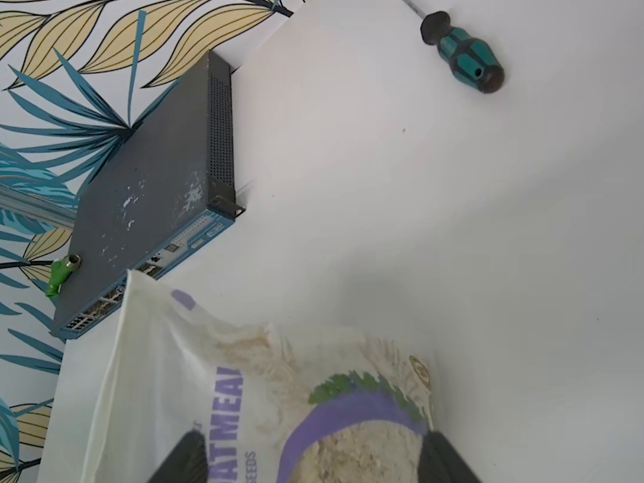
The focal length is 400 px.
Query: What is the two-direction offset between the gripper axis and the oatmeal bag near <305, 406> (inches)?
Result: 0.1 in left / 2.3 in down
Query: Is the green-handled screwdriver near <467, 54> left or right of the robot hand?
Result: Right
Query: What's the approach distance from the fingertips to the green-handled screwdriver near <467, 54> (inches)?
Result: 10.3 in
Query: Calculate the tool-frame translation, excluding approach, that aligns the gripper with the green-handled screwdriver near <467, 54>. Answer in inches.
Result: 4.6 in right / 2.4 in up
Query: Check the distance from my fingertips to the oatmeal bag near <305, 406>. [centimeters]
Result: 8.7 cm
